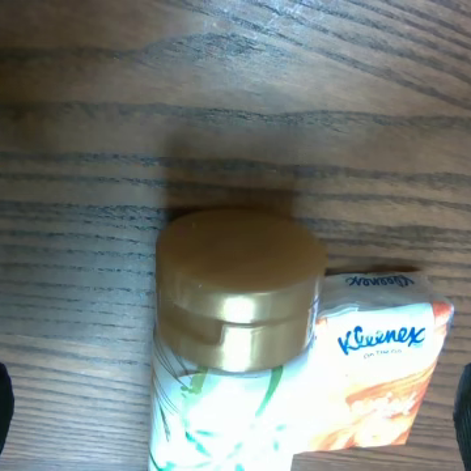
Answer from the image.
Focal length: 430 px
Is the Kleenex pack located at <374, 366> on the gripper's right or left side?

Right.

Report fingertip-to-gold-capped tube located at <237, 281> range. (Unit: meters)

Around 0.025 metres.

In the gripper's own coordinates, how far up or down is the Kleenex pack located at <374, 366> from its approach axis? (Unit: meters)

Down 0.033 metres.

